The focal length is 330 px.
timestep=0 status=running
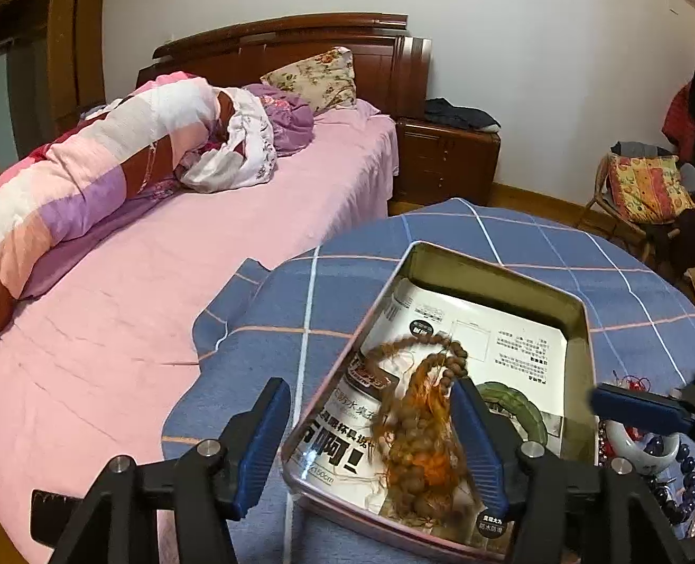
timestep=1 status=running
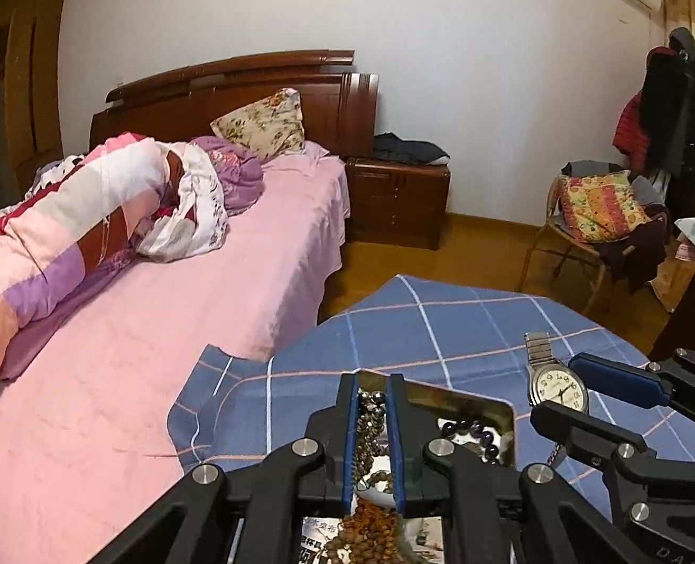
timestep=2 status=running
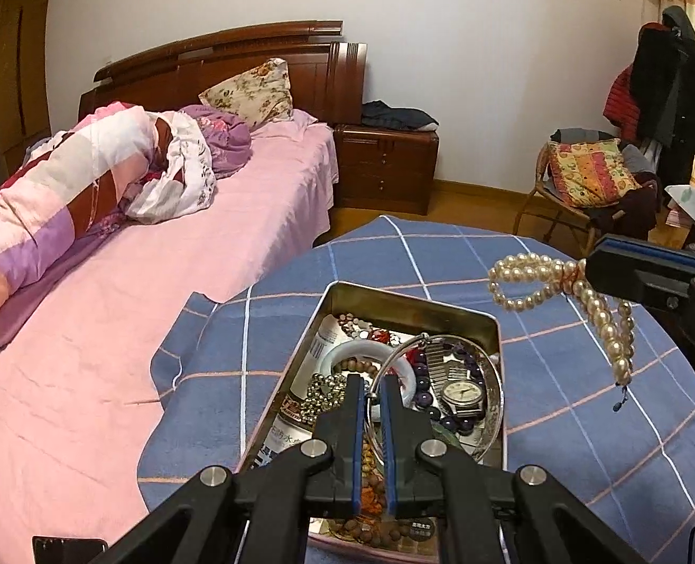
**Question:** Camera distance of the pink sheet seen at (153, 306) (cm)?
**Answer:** 50.7 centimeters.

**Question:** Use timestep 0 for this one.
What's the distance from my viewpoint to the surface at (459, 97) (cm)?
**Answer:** 161.5 centimeters.

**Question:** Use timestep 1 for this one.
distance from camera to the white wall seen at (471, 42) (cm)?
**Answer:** 141.2 centimeters.

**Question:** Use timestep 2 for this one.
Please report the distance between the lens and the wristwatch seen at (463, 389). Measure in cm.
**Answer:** 22.4 centimeters.

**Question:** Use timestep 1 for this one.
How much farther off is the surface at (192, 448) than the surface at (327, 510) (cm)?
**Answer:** 28.5 centimeters.

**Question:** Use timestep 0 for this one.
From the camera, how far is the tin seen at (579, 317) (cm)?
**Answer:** 19.9 centimeters.

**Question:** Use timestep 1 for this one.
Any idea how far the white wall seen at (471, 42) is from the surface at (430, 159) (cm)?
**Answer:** 82.2 centimeters.

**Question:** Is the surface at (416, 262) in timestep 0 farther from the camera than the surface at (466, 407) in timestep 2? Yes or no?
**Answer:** Yes.

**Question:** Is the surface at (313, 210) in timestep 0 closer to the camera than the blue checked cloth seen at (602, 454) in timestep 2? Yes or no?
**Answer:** No.

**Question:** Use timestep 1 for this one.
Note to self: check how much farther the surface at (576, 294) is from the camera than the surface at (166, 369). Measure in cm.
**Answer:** 97.7 centimeters.

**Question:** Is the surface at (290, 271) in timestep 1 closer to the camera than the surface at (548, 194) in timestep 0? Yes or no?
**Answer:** Yes.

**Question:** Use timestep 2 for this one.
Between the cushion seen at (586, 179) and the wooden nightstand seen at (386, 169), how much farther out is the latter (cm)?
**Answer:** 51.0 centimeters.

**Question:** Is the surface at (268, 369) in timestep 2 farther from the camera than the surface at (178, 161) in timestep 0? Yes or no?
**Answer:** No.

